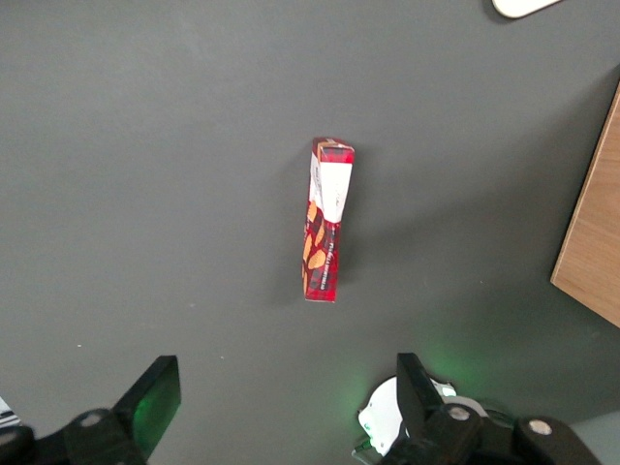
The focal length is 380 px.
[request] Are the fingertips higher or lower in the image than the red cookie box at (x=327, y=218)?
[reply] The fingertips are lower in the image.
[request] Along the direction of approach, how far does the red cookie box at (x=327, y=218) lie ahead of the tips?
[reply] That'd be 12.5 inches.
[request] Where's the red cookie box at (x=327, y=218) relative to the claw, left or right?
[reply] Confirmed: right.
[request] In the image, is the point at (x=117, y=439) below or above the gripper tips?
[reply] In the image, the point at (x=117, y=439) is below the gripper tips.
